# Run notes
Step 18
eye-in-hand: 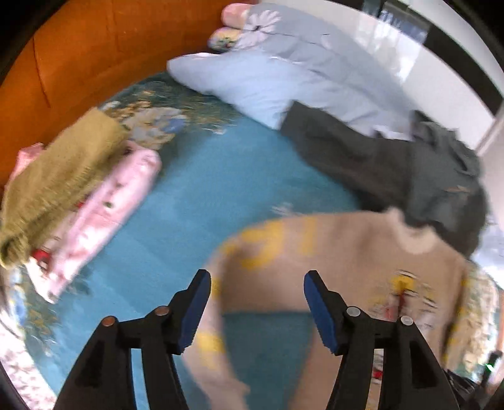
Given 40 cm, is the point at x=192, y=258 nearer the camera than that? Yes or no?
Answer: Yes
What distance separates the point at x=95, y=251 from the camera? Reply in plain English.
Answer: The estimated depth of the point at x=95, y=251 from the camera is 24.6 cm.
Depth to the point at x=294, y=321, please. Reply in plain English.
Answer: Seen from the camera, the point at x=294, y=321 lies at a depth of 22.4 cm.
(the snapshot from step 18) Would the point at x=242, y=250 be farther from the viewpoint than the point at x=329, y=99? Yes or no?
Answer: No
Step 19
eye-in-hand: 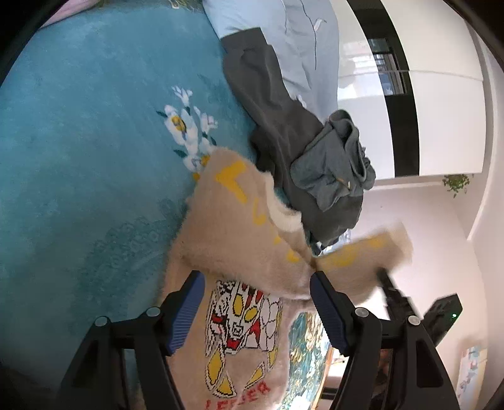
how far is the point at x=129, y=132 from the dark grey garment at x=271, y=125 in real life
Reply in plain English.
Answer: As the crow flies, the dark grey garment at x=271, y=125 to the point at x=129, y=132 is 25.1 cm.
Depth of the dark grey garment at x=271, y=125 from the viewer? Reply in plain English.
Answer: In camera coordinates, the dark grey garment at x=271, y=125 has a depth of 32.8 cm.
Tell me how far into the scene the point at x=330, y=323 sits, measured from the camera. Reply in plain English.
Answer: In camera coordinates, the point at x=330, y=323 has a depth of 8.3 cm.
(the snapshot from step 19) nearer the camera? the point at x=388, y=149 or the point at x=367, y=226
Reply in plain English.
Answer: The nearer to the camera, of the point at x=388, y=149 and the point at x=367, y=226, is the point at x=388, y=149.
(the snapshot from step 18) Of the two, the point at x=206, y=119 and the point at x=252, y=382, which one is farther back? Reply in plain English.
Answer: For the point at x=206, y=119 versus the point at x=252, y=382, the deeper object is the point at x=206, y=119.
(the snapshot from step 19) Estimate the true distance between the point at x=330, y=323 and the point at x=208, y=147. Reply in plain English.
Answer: A straight line from the point at x=330, y=323 to the point at x=208, y=147 would be 24.6 cm long.
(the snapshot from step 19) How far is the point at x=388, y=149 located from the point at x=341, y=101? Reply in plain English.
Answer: Straight-line distance, the point at x=388, y=149 to the point at x=341, y=101: 58.9 cm.
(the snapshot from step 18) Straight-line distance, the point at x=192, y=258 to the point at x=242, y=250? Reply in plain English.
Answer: The actual distance between the point at x=192, y=258 and the point at x=242, y=250 is close to 11.2 cm.
